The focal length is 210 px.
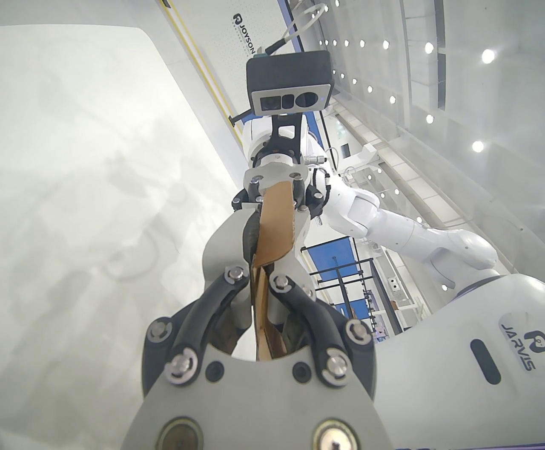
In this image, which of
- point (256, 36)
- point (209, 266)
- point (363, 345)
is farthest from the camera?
point (256, 36)

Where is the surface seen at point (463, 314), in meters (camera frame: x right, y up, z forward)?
(0.373, -0.158, 0.348)

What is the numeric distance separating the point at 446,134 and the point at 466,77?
3.772 feet

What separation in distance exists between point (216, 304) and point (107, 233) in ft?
0.662

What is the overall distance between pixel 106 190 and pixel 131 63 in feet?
0.831

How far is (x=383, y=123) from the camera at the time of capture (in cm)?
557.7

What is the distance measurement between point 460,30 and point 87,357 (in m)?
5.408

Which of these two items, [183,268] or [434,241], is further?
[434,241]

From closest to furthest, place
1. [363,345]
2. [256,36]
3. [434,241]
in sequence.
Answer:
[363,345] → [434,241] → [256,36]

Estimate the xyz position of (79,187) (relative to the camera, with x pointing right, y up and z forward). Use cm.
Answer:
(-18.4, 4.2, 19.7)

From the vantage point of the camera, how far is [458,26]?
277.8cm

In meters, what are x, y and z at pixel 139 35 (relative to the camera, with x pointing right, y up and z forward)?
(-0.231, 0.366, 0.356)

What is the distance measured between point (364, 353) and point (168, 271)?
26.9 centimetres

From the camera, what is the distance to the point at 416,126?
4703 millimetres

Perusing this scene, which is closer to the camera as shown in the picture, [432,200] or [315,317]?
[315,317]

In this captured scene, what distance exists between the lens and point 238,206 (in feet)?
0.639

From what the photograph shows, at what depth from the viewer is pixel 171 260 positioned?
0.952 ft

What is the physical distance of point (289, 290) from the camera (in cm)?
8.5

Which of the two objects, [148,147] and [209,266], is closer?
[209,266]

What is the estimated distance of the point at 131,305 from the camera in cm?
21.5

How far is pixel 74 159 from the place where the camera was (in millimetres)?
199

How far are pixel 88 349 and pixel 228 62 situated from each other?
2956 mm

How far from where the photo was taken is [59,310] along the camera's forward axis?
154 mm
